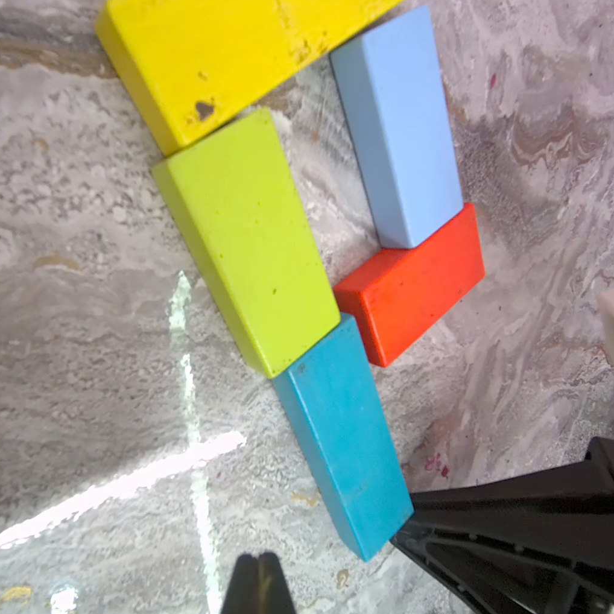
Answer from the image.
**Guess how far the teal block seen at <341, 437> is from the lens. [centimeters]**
13.6 centimeters

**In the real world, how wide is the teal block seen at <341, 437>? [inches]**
1.2 inches

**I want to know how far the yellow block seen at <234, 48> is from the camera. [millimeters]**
93 millimeters

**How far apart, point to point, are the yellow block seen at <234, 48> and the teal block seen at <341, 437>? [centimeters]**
10.7 centimeters

